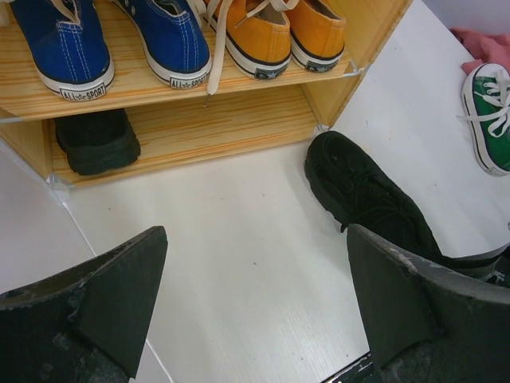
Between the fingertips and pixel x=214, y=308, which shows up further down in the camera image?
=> pixel x=214, y=308
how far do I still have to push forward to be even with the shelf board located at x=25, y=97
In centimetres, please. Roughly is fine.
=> 17
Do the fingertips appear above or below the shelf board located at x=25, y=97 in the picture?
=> below
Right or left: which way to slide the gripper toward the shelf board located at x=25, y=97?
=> left
